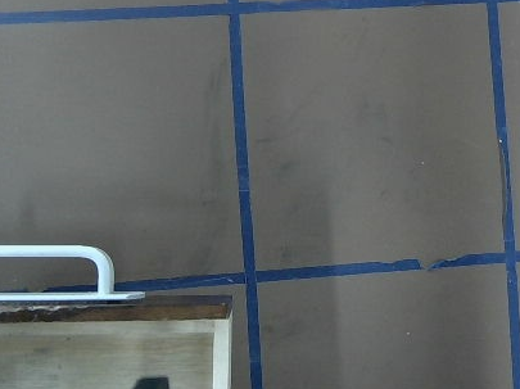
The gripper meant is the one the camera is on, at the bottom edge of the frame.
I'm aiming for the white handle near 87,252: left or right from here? left
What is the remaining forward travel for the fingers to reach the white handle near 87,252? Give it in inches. 8.4 inches
